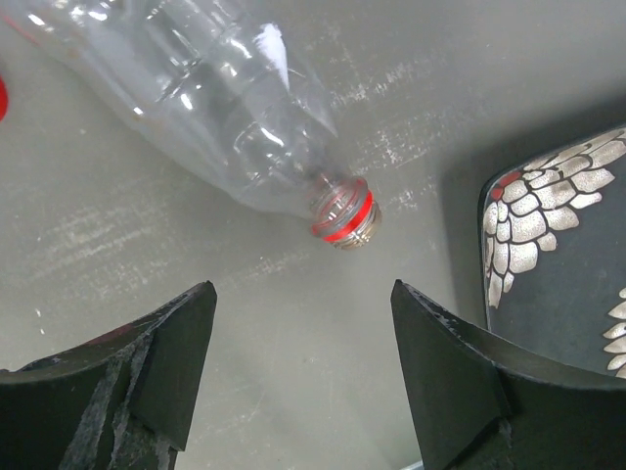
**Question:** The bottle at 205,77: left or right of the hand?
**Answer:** Left

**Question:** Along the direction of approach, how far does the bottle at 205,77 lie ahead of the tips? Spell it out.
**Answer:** Seventy-four millimetres

